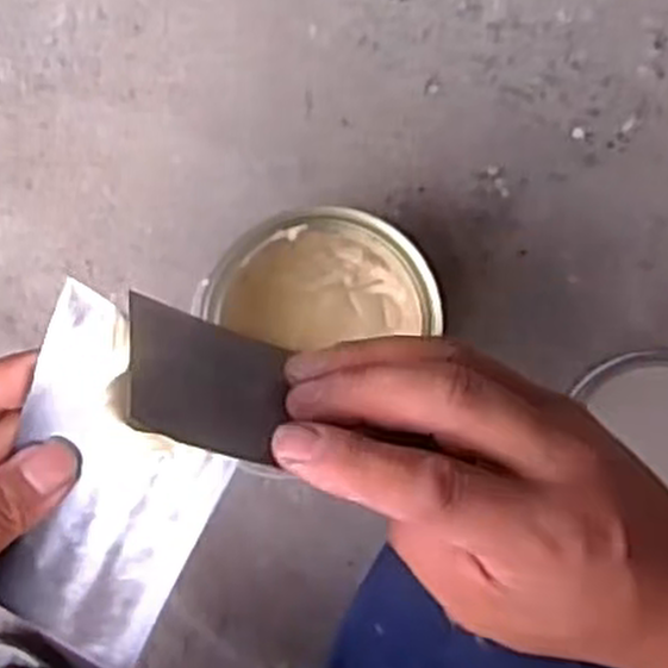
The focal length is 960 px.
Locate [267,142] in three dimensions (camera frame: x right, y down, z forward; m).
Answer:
(-0.061, -0.162, 0.837)

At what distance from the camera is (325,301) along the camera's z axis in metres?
0.802

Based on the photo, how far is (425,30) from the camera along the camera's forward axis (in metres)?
0.862

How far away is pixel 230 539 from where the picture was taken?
0.776 m

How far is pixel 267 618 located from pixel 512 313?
321mm

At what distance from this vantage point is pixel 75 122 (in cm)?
83.6

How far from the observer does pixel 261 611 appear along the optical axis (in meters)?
0.773

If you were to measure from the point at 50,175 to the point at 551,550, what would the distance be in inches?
26.10

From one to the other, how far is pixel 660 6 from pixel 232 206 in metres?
0.382

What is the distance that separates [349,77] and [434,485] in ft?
2.096

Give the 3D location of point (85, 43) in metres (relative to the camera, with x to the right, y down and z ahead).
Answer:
(-0.223, -0.258, 0.846)

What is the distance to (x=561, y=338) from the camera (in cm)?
83.2

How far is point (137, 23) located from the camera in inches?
33.55

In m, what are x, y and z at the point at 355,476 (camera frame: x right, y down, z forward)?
(0.005, 0.040, 0.268)

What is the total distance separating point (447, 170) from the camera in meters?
0.843

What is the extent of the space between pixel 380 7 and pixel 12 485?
25.94 inches

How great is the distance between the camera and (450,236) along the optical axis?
838 millimetres
